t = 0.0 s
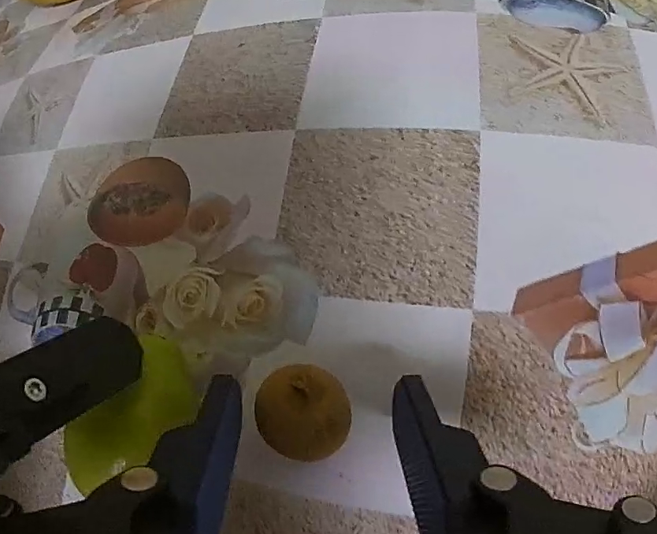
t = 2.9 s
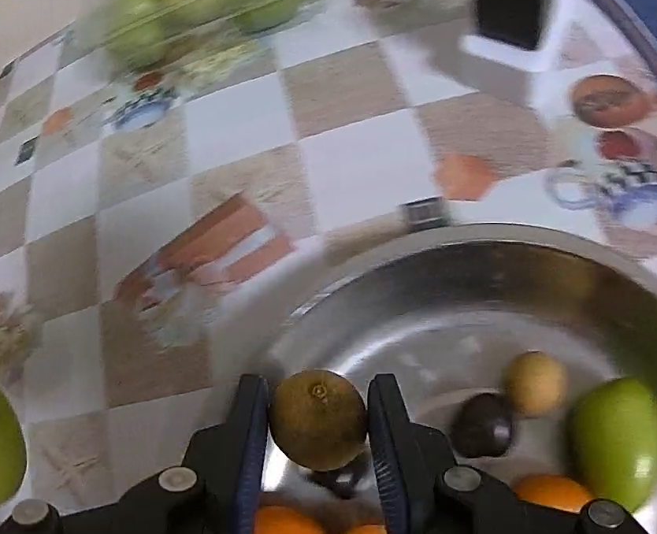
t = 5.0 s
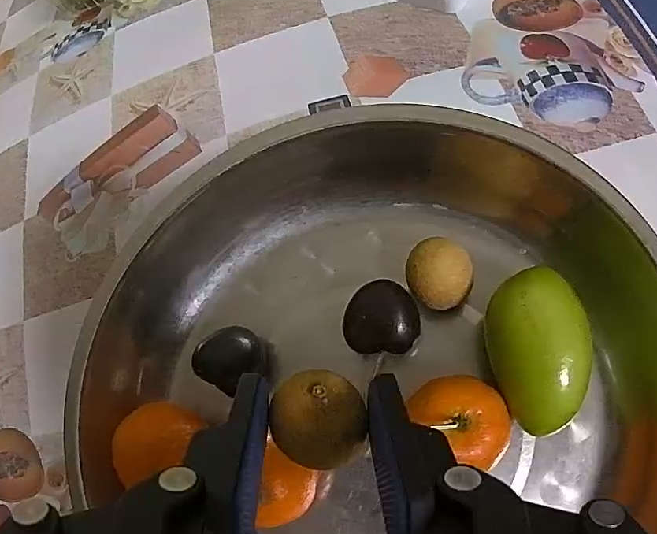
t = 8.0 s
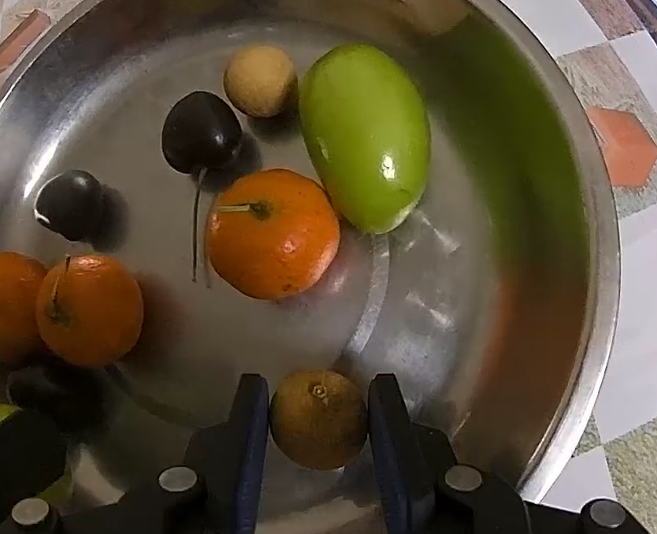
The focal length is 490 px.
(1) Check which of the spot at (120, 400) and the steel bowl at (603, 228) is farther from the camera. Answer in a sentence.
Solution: Out of the spot at (120, 400) and the steel bowl at (603, 228), the one further from the camera is the spot at (120, 400).
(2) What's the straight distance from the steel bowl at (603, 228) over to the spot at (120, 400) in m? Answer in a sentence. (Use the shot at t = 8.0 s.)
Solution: The distance from the steel bowl at (603, 228) to the spot at (120, 400) is 0.157 metres.
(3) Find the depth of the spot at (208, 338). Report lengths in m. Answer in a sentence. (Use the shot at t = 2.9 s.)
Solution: The camera is separated from the spot at (208, 338) by 0.228 metres.
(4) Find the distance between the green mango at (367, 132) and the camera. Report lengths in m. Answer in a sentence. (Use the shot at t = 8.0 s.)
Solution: The green mango at (367, 132) appears at a camera distance of 0.119 metres.
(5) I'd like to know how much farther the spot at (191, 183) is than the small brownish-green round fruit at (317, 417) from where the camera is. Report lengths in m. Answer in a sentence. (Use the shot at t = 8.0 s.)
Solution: The spot at (191, 183) is farther from the camera than the small brownish-green round fruit at (317, 417) by 0.051 metres.
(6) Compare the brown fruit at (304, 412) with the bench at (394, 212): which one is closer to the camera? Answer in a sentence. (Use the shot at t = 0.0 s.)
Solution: The brown fruit at (304, 412) and the bench at (394, 212) differ in depth, and the closer of them is the brown fruit.
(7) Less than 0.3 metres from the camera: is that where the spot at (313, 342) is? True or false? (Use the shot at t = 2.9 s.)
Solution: true
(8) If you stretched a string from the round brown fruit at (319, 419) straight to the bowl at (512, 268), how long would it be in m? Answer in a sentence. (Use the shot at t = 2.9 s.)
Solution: The bowl at (512, 268) lies at a distance from the round brown fruit at (319, 419) of about 0.112 metres.
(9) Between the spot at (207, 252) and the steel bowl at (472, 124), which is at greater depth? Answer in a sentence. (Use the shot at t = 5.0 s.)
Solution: When the spot at (207, 252) and the steel bowl at (472, 124) are compared by camera distance, the farther is the spot at (207, 252).
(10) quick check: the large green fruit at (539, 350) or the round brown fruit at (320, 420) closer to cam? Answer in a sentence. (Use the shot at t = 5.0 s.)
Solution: Between the large green fruit at (539, 350) and the round brown fruit at (320, 420), the one that comes first in depth is the round brown fruit.
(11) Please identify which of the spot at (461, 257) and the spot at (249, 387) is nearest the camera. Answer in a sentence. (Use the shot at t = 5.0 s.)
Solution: In the depth comparison of the spot at (461, 257) and the spot at (249, 387), the closer one is the spot at (249, 387).
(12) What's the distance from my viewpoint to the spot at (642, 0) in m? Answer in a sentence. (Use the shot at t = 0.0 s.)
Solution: Seen from the camera, the spot at (642, 0) lies at a depth of 0.156 metres.
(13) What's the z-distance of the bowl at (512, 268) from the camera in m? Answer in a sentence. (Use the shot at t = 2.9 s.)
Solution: Looking through the camera, the bowl at (512, 268) is about 0.186 metres away.
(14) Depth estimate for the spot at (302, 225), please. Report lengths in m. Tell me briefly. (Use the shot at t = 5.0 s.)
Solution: The spot at (302, 225) is at a depth of 0.195 metres.
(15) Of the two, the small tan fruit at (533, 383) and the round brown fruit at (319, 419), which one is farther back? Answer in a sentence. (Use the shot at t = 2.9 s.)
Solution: From the camera's viewpoint, the farther of the small tan fruit at (533, 383) and the round brown fruit at (319, 419) is the small tan fruit.
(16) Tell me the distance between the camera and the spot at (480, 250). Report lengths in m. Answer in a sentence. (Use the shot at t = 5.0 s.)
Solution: The camera is separated from the spot at (480, 250) by 0.180 metres.
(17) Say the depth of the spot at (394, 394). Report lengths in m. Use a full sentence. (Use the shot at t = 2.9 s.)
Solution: The distance from the camera to the spot at (394, 394) comes out to 0.111 metres.
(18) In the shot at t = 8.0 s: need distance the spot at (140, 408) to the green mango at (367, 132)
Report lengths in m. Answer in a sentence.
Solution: A straight line from the spot at (140, 408) to the green mango at (367, 132) would be 0.115 metres long.
